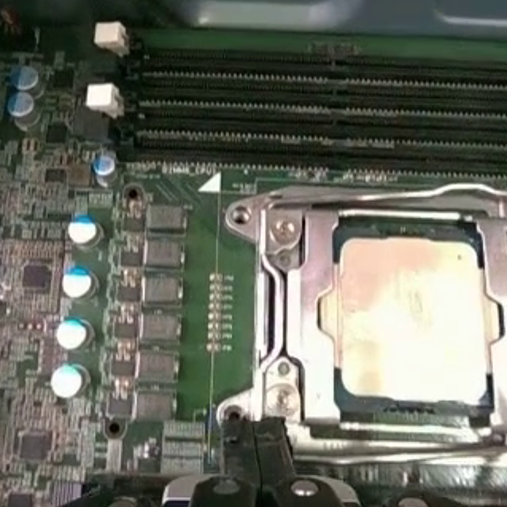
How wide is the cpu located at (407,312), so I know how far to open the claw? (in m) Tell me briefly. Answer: 0.046 meters
